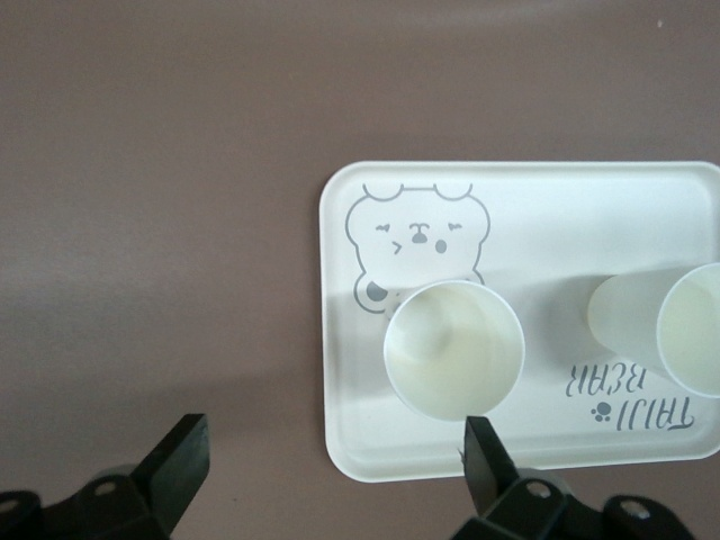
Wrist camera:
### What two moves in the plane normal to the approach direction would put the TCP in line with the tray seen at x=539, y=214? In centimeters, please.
13.8 to the right, 9.3 up

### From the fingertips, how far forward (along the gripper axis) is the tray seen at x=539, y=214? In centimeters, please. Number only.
16.1

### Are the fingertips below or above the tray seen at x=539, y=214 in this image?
below

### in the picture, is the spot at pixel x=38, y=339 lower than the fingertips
no

